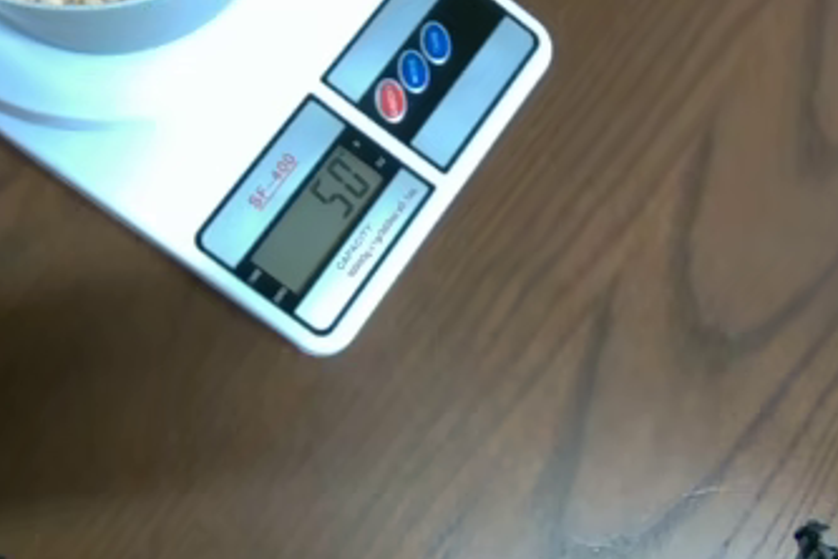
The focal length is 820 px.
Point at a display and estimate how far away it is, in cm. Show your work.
Pixel: (338, 192)
Edge pixels: (273, 276), (364, 162)
Span in pixels = √((364 - 273)² + (276 - 162)²) = 146 px
Physical span ≈ 5.1 cm
Depth = focal length × physical span / span in pixels = 820 × 5.1 / 146 = 28.6 cm
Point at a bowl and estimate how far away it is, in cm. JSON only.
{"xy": [127, 21], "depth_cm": 22.9}
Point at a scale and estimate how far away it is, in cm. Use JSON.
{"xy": [278, 139], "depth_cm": 28.0}
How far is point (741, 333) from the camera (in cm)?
30.7
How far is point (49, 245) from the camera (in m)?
0.28
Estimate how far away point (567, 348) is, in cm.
29.8
